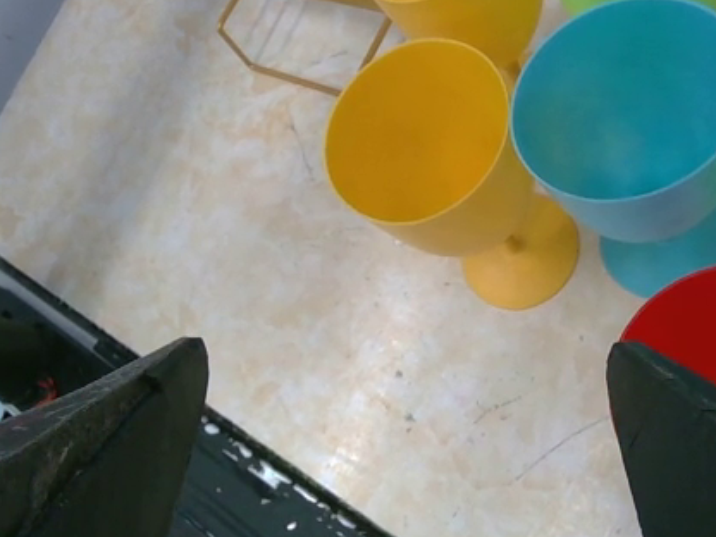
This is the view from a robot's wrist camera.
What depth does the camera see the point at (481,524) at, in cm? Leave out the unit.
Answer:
37.6
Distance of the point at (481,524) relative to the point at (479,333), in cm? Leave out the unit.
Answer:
11.0
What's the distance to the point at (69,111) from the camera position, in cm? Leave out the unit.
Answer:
68.0
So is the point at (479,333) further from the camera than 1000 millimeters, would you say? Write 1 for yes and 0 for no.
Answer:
0
